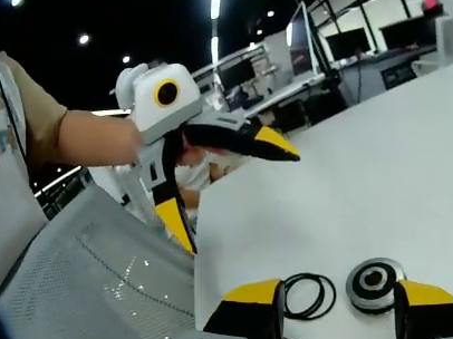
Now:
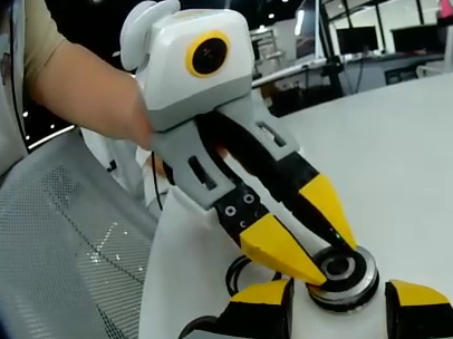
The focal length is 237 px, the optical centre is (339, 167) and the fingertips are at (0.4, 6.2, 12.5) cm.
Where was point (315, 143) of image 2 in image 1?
[325, 158]
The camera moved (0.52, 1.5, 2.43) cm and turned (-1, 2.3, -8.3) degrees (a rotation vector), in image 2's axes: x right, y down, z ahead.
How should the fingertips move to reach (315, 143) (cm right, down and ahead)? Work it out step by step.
Same point in image 1: (325, 158)
Lens distortion: small
Without the rotation = (325, 158) rotated by (1, -2.3, 8.3) degrees = (317, 151)
Parallax in y = 151 − 143 = 8 px, too small to triangulate
Depth ≈ 35.6 cm
Right of the camera = (x − centre x) × depth ÷ focal length = (315 − 339) × 35.6 ÷ 237 = -3.6 cm
Down from the camera = (y − centre y) × depth ÷ focal length = (143 − 167) × 35.6 ÷ 237 = -3.6 cm
From the fingertips = (right, down, depth) − fingertips = (-3.6, -3.6, 35.6) − (0.4, 6.2, 12.5) = (-4.0, -9.8, 23.1) cm
Between the fingers? no
